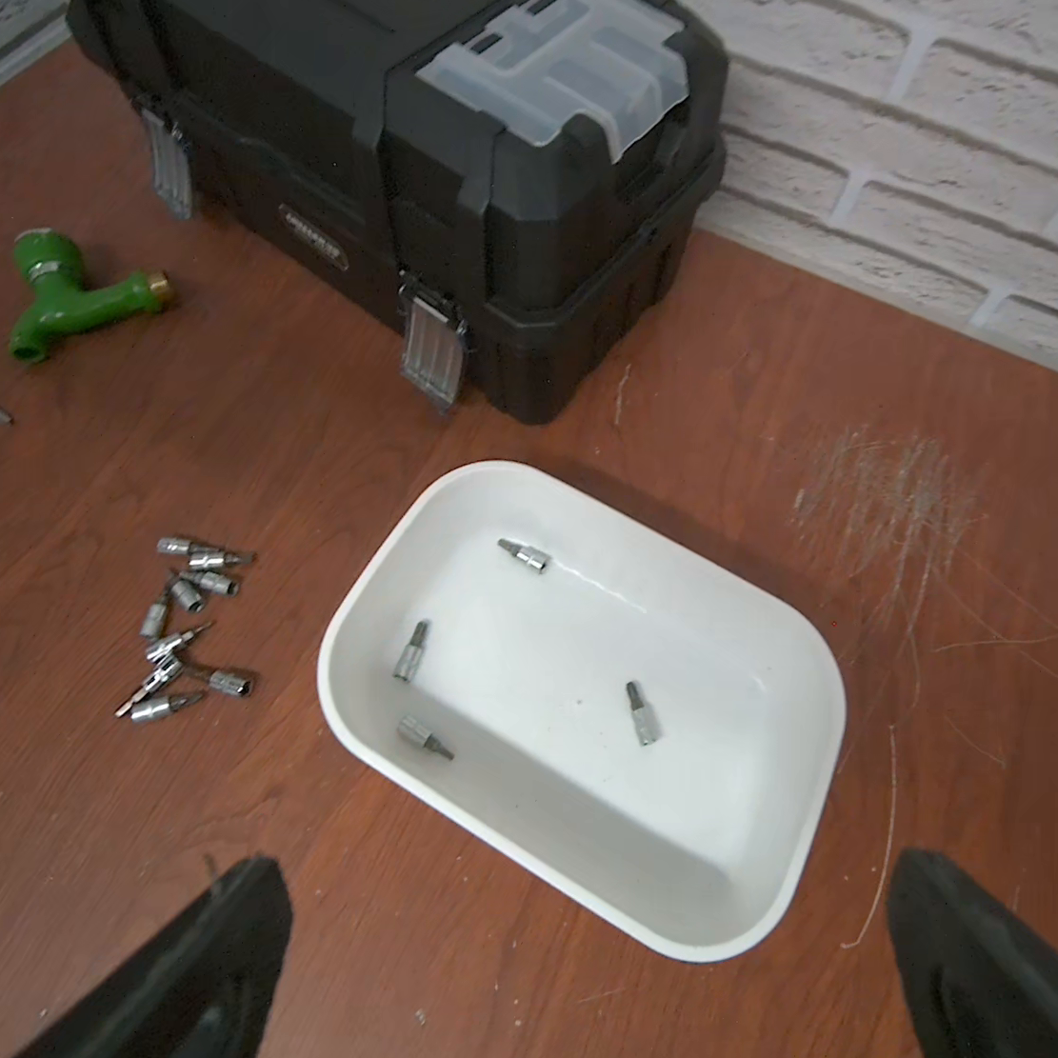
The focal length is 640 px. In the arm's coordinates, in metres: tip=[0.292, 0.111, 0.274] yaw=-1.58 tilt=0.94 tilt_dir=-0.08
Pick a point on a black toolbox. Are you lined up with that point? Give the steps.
Black toolbox: at (455, 133)
Going straight down, the gripper lands at: (551, 888)
Offset right in the picture: about -0.061 m
Offset up in the picture: about 0.302 m
Picture right, in the arm's axes = (cos(yaw), sin(yaw)) = (cos(-1.58), sin(-1.58)) = (-0.009, -1.000)
Picture up, in the arm's axes = (-sin(yaw), cos(yaw)) = (1.000, -0.009)
Move = offset right * picture right + offset up * picture up = -0.061 * (-0.009, -1.000) + 0.302 * (1.000, -0.009) = (0.303, 0.058) m
Goal = tip + move = (0.292, 0.111) + (0.303, 0.058) = (0.595, 0.169) m
Distance to move = sqrt(0.303^2 + 0.058^2) = 0.309 m
Lined up (within 0.02 m)? 0.309 >= 0.02, so no
